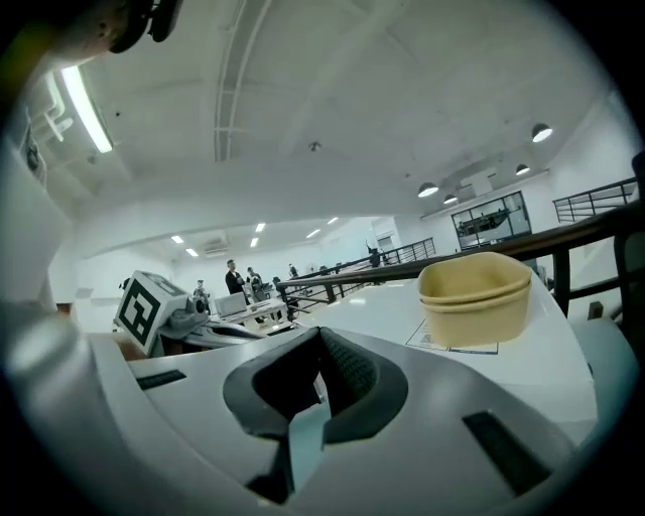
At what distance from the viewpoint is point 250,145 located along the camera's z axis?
2.269 meters

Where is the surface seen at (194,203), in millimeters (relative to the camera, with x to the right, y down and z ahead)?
(-2197, -886, 2074)

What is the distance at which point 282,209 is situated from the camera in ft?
9.256

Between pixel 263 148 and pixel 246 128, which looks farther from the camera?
pixel 263 148

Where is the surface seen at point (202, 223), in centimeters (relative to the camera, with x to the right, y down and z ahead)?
(-203.9, -53.6, 215.8)

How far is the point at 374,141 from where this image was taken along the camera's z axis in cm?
250.4

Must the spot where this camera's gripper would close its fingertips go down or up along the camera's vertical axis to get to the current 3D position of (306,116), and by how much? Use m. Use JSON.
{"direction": "up", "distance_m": 2.275}

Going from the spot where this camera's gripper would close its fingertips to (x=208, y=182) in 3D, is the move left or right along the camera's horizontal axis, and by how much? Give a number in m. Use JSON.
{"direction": "left", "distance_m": 2.010}

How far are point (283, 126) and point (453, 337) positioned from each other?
304.2 cm

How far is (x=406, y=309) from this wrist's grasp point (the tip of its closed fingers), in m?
0.217

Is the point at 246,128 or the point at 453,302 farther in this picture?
the point at 246,128

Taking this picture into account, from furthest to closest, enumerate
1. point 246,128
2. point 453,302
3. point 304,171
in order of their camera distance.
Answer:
1. point 304,171
2. point 246,128
3. point 453,302

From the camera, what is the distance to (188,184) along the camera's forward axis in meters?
2.004

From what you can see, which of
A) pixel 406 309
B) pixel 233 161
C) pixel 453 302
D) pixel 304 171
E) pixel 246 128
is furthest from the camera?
pixel 304 171

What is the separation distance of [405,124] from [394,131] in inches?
9.70

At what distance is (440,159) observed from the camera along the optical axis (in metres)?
2.803

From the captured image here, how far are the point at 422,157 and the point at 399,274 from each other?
3.747 m

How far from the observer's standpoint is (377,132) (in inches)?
89.80

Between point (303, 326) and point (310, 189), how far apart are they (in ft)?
10.373

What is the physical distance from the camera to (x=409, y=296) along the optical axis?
30.6 centimetres

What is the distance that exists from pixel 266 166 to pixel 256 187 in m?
0.491

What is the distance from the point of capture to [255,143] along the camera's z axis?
2.258 meters

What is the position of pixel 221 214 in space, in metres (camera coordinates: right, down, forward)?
(-1.753, -0.705, 2.308)

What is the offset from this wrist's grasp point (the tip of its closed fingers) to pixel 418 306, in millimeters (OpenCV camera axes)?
(179, 40, 132)

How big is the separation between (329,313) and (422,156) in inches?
163.34

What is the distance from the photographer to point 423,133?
216.3 cm
